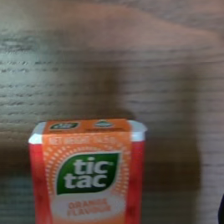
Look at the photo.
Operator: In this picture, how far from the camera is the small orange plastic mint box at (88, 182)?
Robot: Roughly 0.090 m.
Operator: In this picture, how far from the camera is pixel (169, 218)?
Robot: Roughly 0.117 m.
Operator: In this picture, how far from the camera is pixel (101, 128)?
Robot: Roughly 0.092 m.
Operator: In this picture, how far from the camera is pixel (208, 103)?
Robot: Roughly 0.107 m.
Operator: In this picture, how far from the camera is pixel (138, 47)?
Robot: Roughly 0.099 m.
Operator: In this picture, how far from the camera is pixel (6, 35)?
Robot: Roughly 0.091 m.
